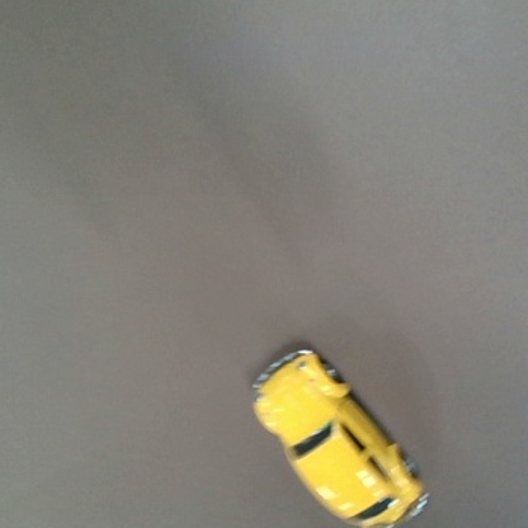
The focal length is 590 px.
Ignore everything else; how wide is the yellow beetle car? (Unit: inches) Digits only.
Answer:
2.0
How far off is the yellow beetle car from whoever took this picture? (Unit: inches) Digits only.
Answer:
11.7
Give me a length estimate for the yellow beetle car. (Unit: inches) Digits only.
Answer:
4.4
